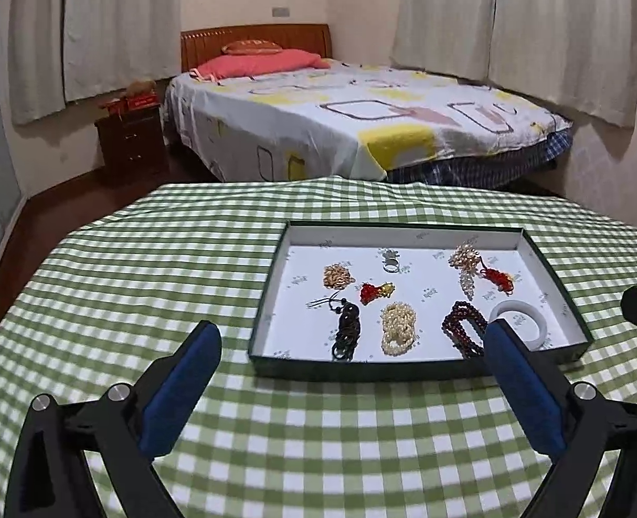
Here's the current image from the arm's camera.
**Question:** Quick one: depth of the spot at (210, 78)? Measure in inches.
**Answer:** Roughly 68.2 in from the viewpoint.

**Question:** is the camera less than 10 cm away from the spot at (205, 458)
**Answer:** no

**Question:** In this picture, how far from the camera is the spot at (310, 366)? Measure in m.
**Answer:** About 0.252 m from the camera.

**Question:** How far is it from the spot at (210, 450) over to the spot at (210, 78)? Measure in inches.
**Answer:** About 81.5 in apart.

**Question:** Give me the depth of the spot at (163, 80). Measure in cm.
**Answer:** It's 189.9 cm away.

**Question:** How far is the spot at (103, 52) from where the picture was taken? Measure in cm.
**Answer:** The spot at (103, 52) sits about 149.5 cm away.

